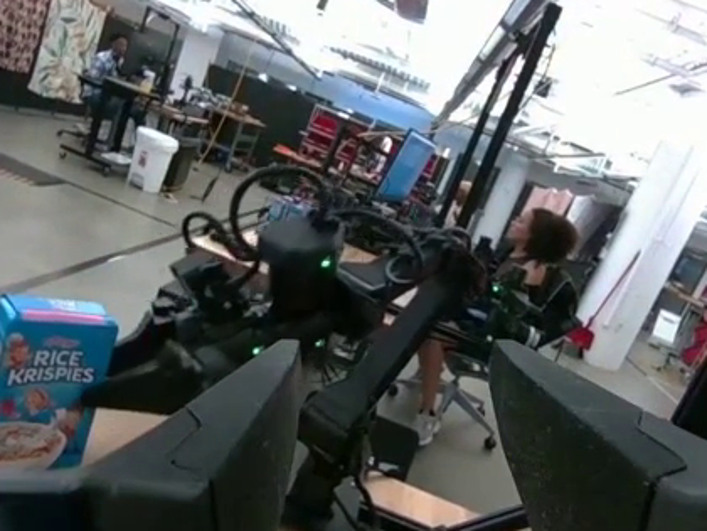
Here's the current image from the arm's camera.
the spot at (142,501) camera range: 0.04 m
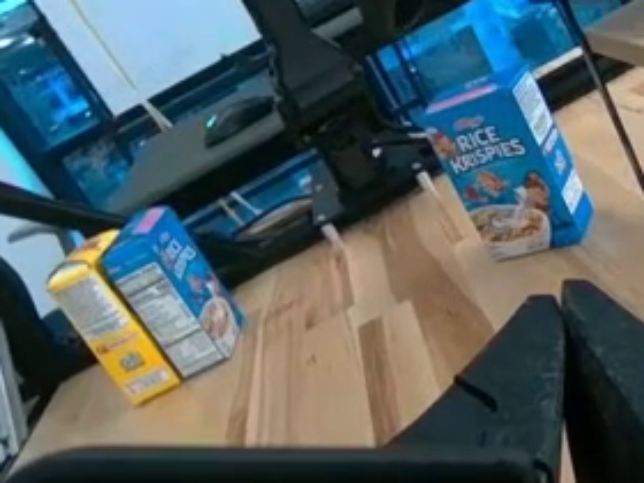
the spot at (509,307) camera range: 0.47 m
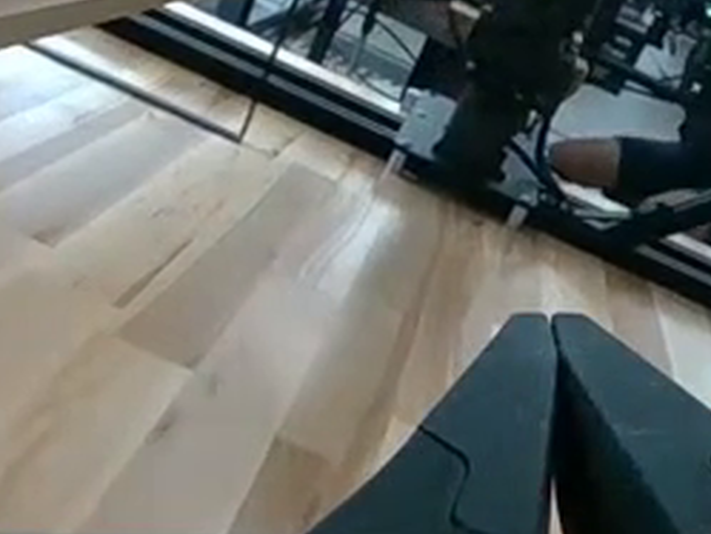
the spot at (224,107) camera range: 0.72 m
